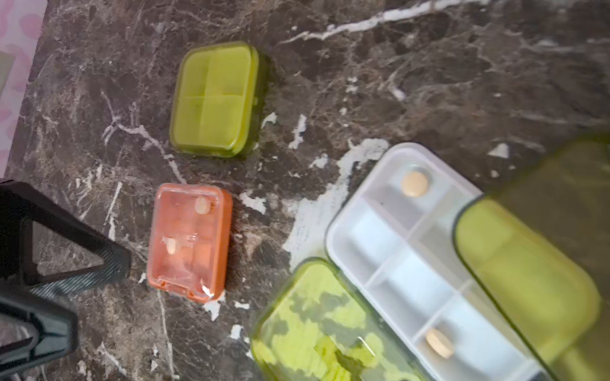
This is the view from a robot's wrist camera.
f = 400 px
1. Distance of pixel <471, 98> from the lens, in meters?
The depth of pixel <471, 98> is 0.192 metres.
2. the depth at pixel <418, 359>, in meters?
In camera coordinates, pixel <418, 359> has a depth of 0.181 metres.
3. depth check: pixel <318, 219> beyond pixel <260, 50>?
no
4. How far from the camera would you say pixel <240, 272> is, in meters?
Pixel <240, 272> is at a depth of 0.252 metres.
5. What's farther from the viewpoint: pixel <3, 131> or pixel <474, 154>?
Of pixel <3, 131> and pixel <474, 154>, the more distant from the viewpoint is pixel <3, 131>.
6. distance from pixel <318, 219> to pixel <471, 98>, in meters?
The distance of pixel <318, 219> from pixel <471, 98> is about 0.093 metres.
